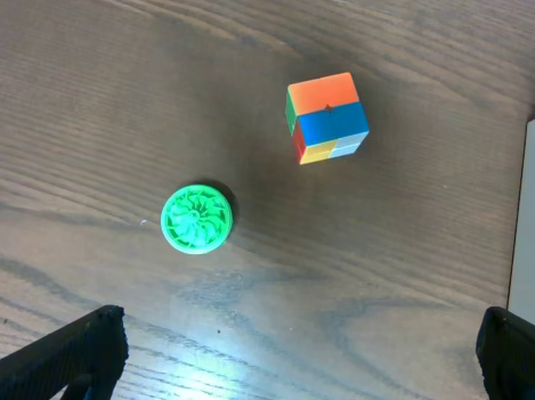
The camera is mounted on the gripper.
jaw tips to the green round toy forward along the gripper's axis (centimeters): 17
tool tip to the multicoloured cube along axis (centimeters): 20
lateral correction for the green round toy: left
